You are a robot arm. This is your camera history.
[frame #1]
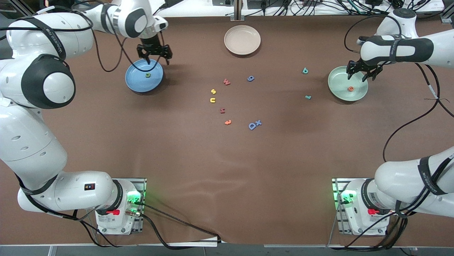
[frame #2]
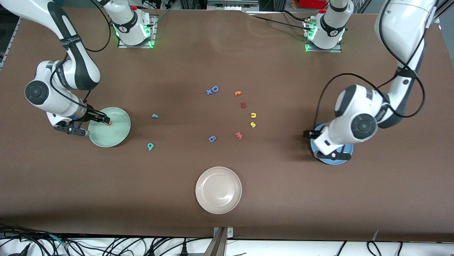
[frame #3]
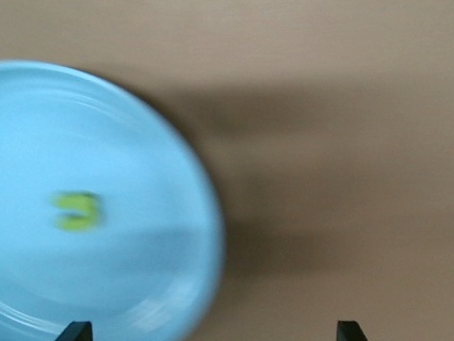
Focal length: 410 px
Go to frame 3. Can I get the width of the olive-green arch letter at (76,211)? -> 0.024 m
